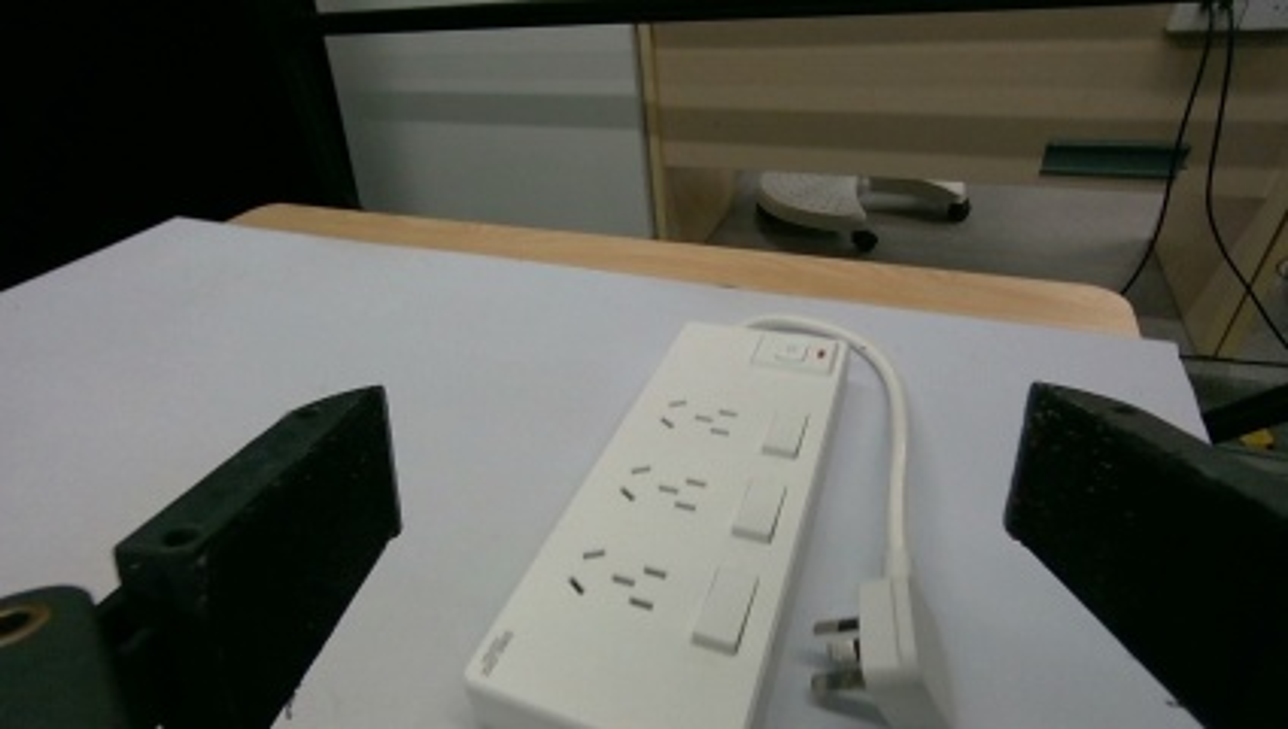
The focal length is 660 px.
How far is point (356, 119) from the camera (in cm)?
170.8
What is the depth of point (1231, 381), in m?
1.320
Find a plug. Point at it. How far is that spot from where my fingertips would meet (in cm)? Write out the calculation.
Where the fingertips would meet: pixel (695, 402), depth ≈ 11.2 cm
Plug: pixel (888, 660), depth ≈ 18.3 cm
Ahead = object depth - fingertip depth = 18.3 - 11.2 = 7.1 cm
Right of the fingertips ≈ 6.0 cm
Down from the fingertips ≈ 7.6 cm
Straight-line distance = √(ahead² + right² + down²) = √(7.1² + 6.0² + 7.6²) = 12.0 cm
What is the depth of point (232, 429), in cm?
35.1
